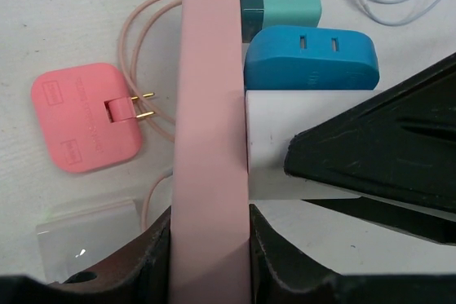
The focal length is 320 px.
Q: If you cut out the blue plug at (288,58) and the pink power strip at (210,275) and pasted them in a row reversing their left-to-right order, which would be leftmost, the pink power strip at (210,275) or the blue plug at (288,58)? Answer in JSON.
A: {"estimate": "the blue plug"}
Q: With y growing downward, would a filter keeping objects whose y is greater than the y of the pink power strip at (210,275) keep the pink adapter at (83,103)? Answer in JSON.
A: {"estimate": "no"}
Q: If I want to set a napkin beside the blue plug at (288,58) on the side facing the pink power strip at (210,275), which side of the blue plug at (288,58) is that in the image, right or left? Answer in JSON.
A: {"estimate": "left"}
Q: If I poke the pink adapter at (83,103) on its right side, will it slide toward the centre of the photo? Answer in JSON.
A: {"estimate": "no"}
